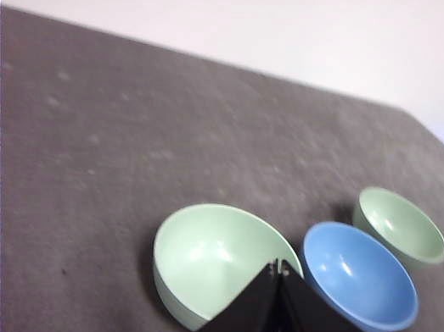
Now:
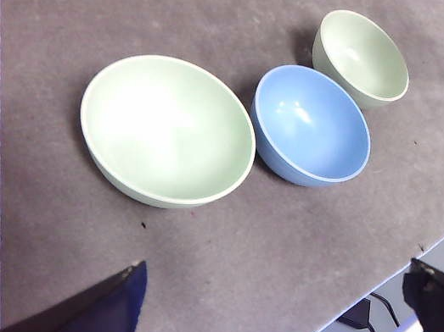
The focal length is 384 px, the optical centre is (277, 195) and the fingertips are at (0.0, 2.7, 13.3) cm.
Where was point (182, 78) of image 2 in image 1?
[241, 225]
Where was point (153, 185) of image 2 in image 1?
[205, 308]
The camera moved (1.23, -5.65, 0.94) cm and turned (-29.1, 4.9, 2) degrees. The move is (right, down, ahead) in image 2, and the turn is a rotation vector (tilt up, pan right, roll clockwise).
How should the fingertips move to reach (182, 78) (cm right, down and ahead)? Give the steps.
Same point in image 1: (241, 225)
Lens distortion: small
Corrected for the turn = (241, 225) rotated by (29.1, -4.9, -2) degrees = (199, 20)
Disparity in y = 20 − 78 = -58 px
Pixels from centre = 20 − 195 = -175 px
Depth = (focal length × move down − pixels from centre × move ahead) / disparity = (384 × (-5.65) − (-175) × 0.94) / (-58) = (-2169.6 − (-164.5)) / (-58) = -2005.1 / (-58) = 34.6 cm
Right of the camera = (x − centre x) × depth / focal length = (182 − 277) × 34.6 / 384 = -8.6 cm
Down from the camera = (y − centre y) × depth / focal length = (78 − 195) × 34.6 / 384 = -10.5 cm
From the fingertips = (right, down, depth) − fingertips = (-8.6, -10.5, 34.6) − (0.0, 2.7, 13.3) = (-8.6, -13.2, 21.3) cm
If I closed now, would that point be between the fingertips? no
